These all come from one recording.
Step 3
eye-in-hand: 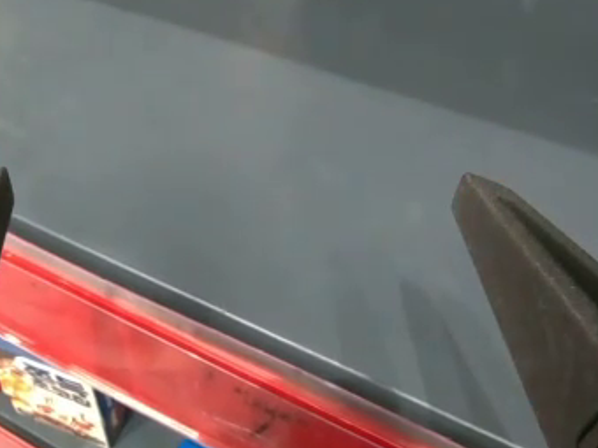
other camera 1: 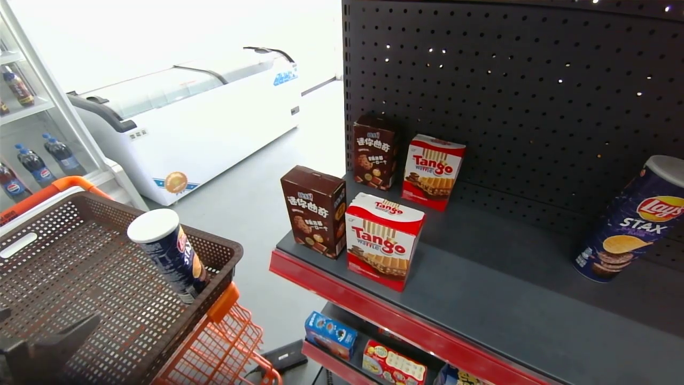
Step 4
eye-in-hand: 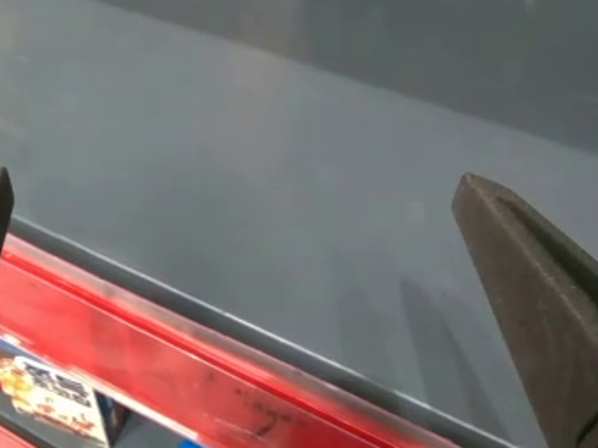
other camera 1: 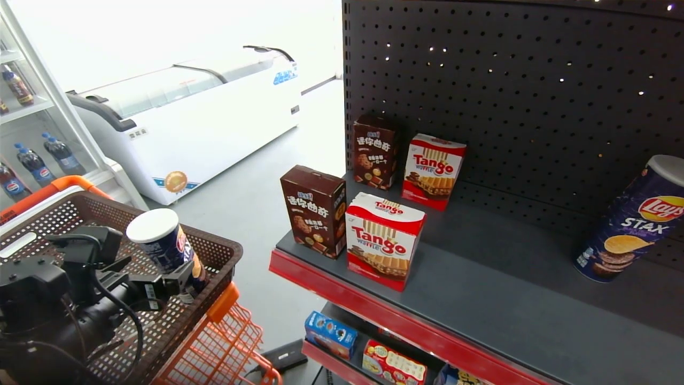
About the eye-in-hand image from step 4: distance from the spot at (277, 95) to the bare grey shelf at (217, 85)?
2.9 centimeters
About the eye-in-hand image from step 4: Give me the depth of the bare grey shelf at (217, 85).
27.4 centimeters
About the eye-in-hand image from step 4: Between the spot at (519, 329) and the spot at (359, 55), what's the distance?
21.8 centimeters
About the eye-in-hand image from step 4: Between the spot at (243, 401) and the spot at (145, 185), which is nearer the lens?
the spot at (243, 401)
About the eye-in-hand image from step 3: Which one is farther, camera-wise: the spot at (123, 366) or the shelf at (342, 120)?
the shelf at (342, 120)
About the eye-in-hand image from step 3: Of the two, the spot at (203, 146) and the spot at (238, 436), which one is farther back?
the spot at (203, 146)
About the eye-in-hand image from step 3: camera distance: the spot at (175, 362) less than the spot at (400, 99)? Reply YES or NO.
YES
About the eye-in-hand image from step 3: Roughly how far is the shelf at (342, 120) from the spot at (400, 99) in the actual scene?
3.2 centimeters
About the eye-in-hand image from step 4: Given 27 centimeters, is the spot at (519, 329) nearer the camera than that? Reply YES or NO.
YES
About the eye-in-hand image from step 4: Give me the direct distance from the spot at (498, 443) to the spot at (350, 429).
4.5 centimeters
